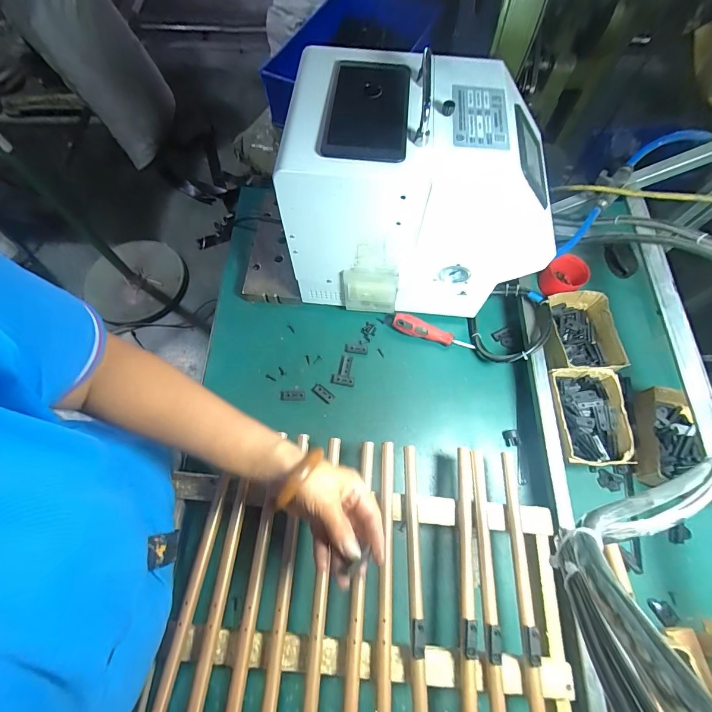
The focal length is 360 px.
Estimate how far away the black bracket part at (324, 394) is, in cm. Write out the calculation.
Opposite edges: (314, 385), (332, 401)
Actual size across the view ≈ 3.9 cm
Apparent size = √((332 - 314)² + (401 - 385)²) = 24 px
Depth = focal length × actual size / apparent size = 360 × 3.9 / 24 = 58.5 cm
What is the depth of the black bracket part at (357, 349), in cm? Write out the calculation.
Opposite edges: (344, 348), (367, 349)
Actual size across the view ≈ 3.9 cm
Apparent size = √((367 - 344)² + (349 - 348)²) = 23 px
Depth = focal length × actual size / apparent size = 360 × 3.9 / 23 = 61.0 cm
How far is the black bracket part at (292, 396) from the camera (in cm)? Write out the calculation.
Opposite edges: (280, 395), (305, 395)
Actual size across the view ≈ 4.0 cm
Apparent size = 305 - 280 = 25 px
Depth = focal length × actual size / apparent size = 360 × 4.0 / 25 = 57.6 cm
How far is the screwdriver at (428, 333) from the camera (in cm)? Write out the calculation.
Opposite edges: (391, 321), (474, 346)
Actual size across the view ≈ 14.4 cm
Apparent size = √((474 - 391)² + (346 - 321)²) = 87 px
Depth = focal length × actual size / apparent size = 360 × 14.4 / 87 = 59.6 cm
